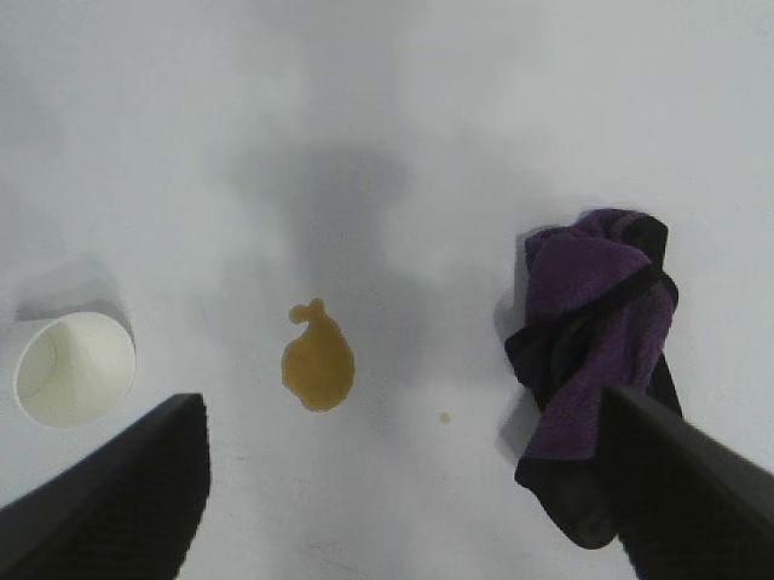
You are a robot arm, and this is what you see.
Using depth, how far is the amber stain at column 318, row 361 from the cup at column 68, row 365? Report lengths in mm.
I get 170 millimetres.

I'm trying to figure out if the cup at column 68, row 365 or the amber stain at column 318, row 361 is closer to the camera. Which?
The amber stain, I think.

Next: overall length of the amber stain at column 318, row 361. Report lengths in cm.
Roughly 5.8 centimetres.

